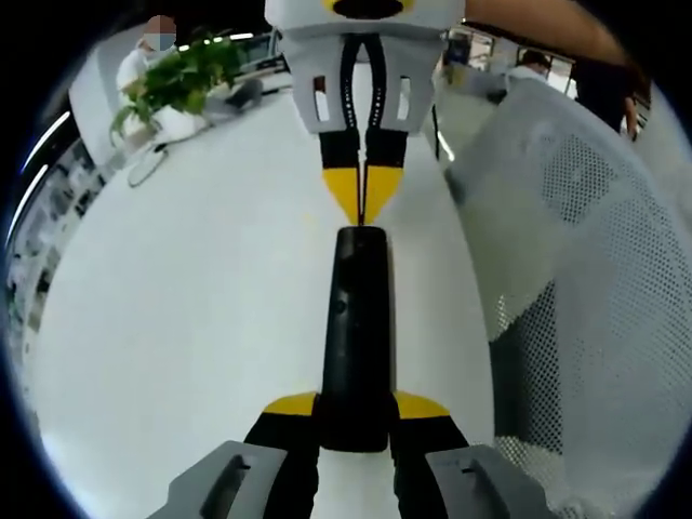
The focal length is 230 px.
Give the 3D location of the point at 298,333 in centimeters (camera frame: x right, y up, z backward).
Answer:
(-3.9, -3.7, -14.5)

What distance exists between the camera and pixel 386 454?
105 millimetres

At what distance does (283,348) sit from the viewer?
0.140m

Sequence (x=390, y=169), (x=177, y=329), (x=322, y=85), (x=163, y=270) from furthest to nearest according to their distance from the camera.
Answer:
1. (x=163, y=270)
2. (x=177, y=329)
3. (x=390, y=169)
4. (x=322, y=85)

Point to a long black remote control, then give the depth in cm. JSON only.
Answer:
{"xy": [357, 323], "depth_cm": 13.5}

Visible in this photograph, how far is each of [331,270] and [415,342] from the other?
7.8 cm

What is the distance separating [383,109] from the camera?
0.328 feet

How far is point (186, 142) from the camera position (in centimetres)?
38.0

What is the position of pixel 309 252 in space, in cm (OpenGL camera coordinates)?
(-3.8, 2.0, -17.8)

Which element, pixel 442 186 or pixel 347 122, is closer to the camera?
pixel 347 122

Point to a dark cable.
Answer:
[146, 168]

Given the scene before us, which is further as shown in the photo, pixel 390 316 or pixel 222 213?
pixel 222 213

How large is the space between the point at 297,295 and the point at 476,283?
0.437 feet

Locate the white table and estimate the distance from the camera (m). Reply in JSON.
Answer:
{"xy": [184, 323], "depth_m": 0.148}

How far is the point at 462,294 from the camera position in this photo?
0.155 metres

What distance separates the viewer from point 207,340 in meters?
0.142

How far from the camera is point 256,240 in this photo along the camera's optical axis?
18.7 centimetres

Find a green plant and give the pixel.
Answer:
[184, 76]

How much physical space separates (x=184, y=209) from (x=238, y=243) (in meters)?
0.135

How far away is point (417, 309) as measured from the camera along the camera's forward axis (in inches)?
5.95

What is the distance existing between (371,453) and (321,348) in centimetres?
7.4
